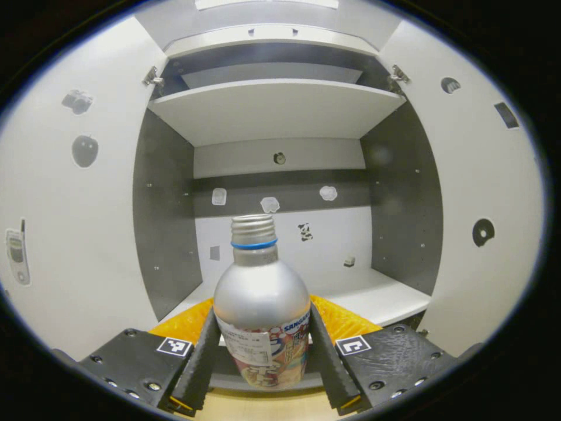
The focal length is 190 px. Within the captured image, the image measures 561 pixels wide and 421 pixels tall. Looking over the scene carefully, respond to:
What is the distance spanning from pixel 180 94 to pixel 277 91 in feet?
0.546

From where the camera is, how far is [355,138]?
0.476 metres

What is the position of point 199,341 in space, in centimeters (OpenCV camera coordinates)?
(-4.1, 7.9, 6.9)

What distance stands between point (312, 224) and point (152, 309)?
0.405m

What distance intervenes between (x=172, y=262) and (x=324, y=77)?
63.0 centimetres

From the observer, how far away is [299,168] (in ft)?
1.533

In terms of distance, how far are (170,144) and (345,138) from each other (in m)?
0.450

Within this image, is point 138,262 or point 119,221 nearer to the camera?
point 119,221

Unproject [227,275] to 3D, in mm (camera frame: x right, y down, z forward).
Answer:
(-29, 41, 95)

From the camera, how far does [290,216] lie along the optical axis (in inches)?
18.24

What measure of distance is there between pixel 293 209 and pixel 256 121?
252 millimetres

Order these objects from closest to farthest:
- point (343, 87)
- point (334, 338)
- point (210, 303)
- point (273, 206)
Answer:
point (334, 338) < point (210, 303) < point (343, 87) < point (273, 206)

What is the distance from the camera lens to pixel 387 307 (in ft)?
0.809

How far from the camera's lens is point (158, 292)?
0.227 meters

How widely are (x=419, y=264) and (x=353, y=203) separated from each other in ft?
0.834

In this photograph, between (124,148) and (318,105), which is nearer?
(124,148)

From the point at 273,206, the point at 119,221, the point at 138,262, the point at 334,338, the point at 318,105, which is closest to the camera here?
the point at 334,338

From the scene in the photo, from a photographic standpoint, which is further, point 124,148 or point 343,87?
point 343,87

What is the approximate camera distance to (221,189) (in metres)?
0.450

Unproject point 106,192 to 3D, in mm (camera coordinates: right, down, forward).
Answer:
(-189, -24, 136)

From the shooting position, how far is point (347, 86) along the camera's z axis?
243 mm

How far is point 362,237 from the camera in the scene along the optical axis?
1.572 ft

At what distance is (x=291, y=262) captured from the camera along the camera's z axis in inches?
18.31
